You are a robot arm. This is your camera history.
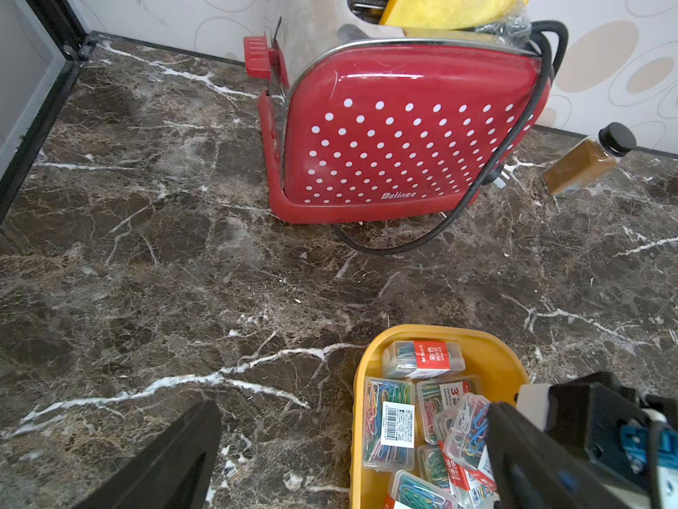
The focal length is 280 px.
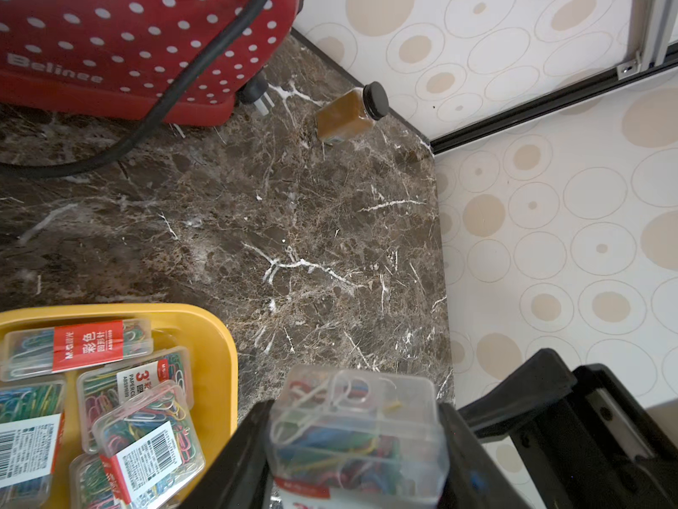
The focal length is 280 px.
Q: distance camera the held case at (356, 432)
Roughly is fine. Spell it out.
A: seven centimetres
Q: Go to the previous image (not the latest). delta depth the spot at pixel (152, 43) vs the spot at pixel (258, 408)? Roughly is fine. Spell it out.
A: sixteen centimetres
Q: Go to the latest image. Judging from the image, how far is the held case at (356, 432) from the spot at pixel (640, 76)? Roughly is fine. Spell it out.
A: eighty-three centimetres
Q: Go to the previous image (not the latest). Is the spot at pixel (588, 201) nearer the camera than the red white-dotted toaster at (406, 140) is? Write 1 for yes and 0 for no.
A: 0
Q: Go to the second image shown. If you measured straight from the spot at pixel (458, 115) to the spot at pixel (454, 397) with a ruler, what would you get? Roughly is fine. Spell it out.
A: sixty-five centimetres
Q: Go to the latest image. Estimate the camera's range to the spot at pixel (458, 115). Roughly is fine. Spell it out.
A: seventy centimetres
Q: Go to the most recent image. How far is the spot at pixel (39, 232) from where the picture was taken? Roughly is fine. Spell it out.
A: twenty-one centimetres
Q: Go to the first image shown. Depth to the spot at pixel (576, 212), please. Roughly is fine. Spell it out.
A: forty-four centimetres
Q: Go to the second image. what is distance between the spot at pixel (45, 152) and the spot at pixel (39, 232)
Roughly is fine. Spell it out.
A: six centimetres
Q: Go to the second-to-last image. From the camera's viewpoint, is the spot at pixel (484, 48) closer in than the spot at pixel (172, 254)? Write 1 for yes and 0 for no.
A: 1
